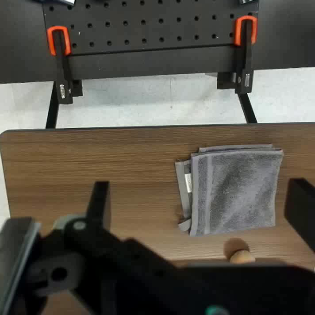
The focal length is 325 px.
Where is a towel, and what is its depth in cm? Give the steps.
Position in the image: (238, 191)
Edge pixels: (180, 192), (276, 187)
Span in the image = sqrt((276 - 180)^2 + (192 - 187)^2) = 96 px
Real span: about 17.5 cm
Depth = focal length * real span / span in the image = 325 * 17.5 / 96 = 59.2 cm
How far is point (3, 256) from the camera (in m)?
0.10
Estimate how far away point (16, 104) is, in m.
1.32
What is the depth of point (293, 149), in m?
0.60
